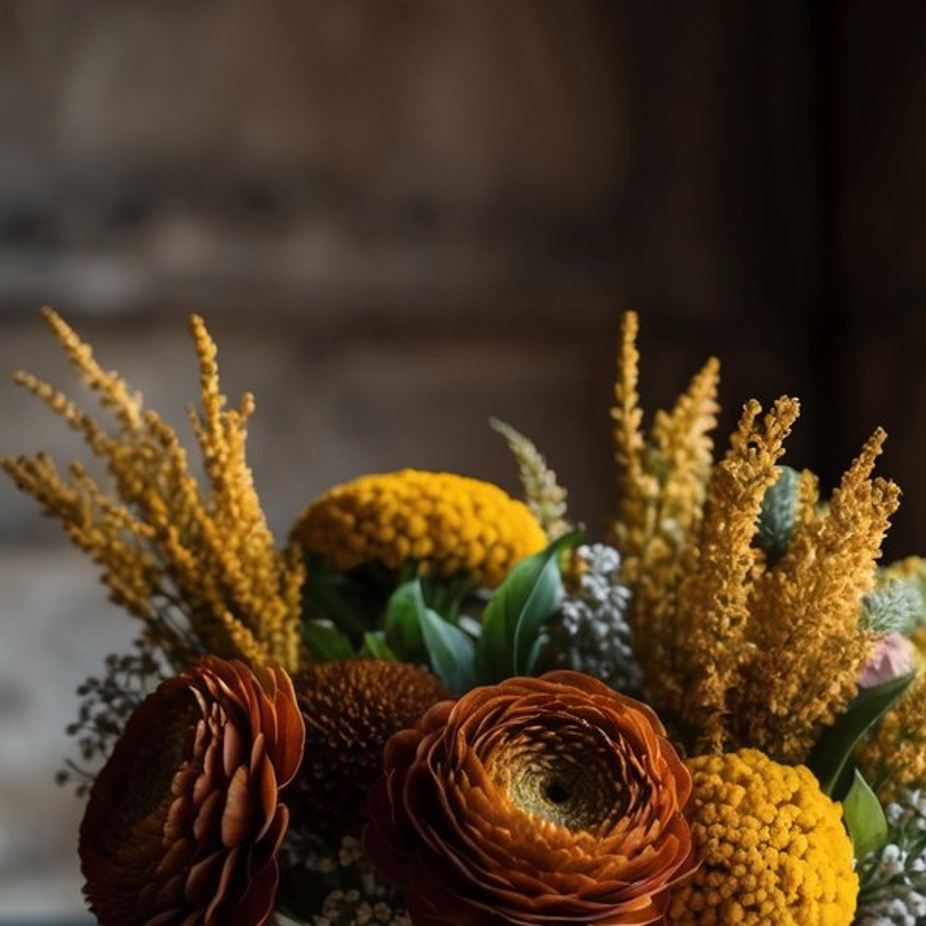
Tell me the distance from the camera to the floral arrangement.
107.8 centimetres
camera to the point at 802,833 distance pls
107.5 centimetres
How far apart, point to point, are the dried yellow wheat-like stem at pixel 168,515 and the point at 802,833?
26.5 centimetres
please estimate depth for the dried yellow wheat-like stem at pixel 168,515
119.9 centimetres
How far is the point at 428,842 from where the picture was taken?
105.8 centimetres
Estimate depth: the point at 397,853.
107.0 centimetres
